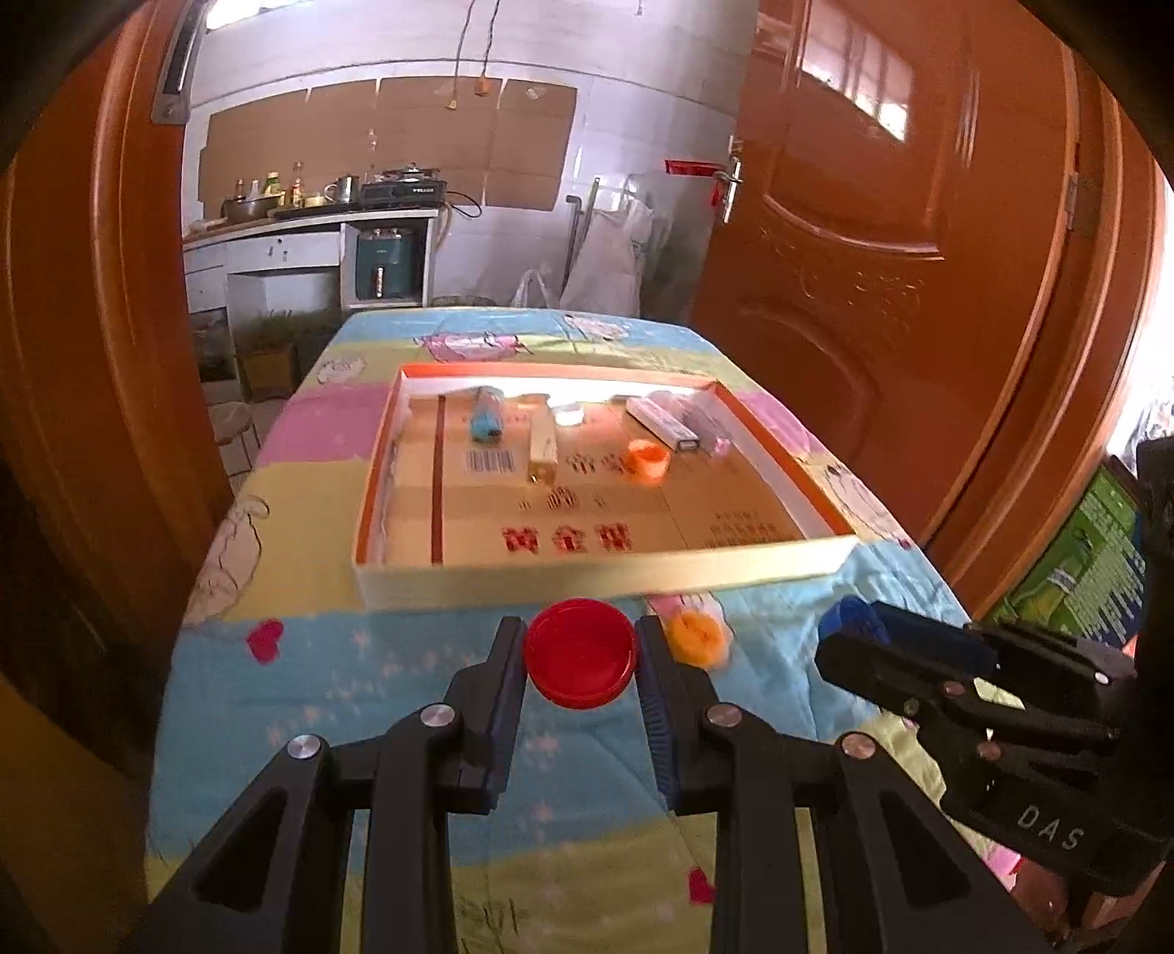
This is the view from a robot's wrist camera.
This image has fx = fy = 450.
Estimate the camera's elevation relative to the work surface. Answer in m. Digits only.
0.181
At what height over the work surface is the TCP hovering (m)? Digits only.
0.072
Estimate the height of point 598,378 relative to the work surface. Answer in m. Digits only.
0.023
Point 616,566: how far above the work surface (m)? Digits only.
0.027
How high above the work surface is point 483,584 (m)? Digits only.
0.019
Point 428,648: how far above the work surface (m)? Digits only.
0.000
